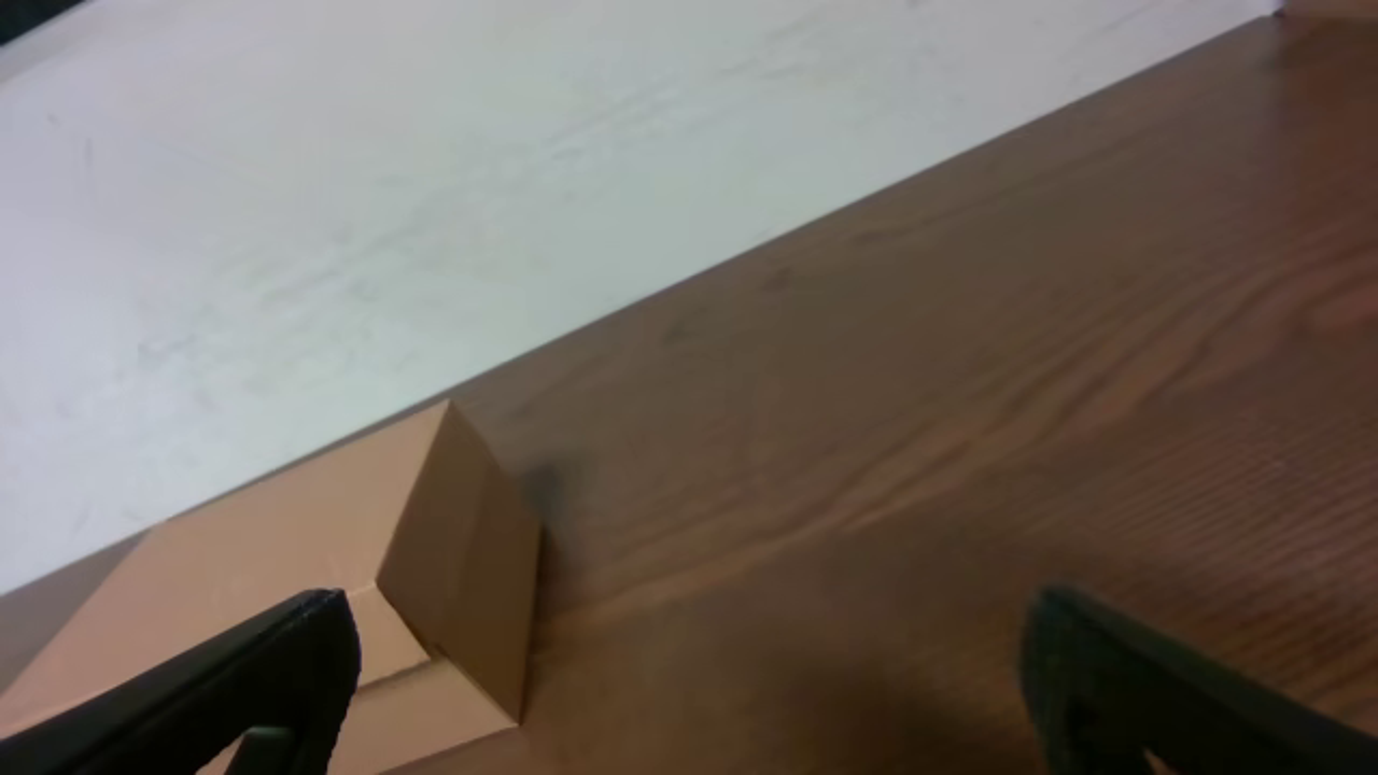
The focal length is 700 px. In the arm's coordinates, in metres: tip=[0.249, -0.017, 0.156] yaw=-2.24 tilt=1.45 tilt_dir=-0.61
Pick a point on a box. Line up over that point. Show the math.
Box: pixel (395, 519)
Where the gripper would land: below the picture
Offset right in the picture ≈ -0.158 m
Offset up in the picture ≈ 0.151 m
Picture right, in the arm's axes = (cos(yaw), sin(yaw)) = (cos(-2.24), sin(-2.24)) = (-0.620, -0.784)
Picture up, in the arm's axes = (-sin(yaw), cos(yaw)) = (0.784, -0.620)
Move = offset right * picture right + offset up * picture up = -0.158 * (-0.620, -0.784) + 0.151 * (0.784, -0.620) = (0.216, 0.030) m
Target = tip + move = (0.249, -0.017) + (0.216, 0.030) = (0.465, 0.013) m
Distance to move = sqrt(0.216^2 + 0.030^2) = 0.218 m
Lined up before the move (within 0.02 m)? 0.218 >= 0.02, so no
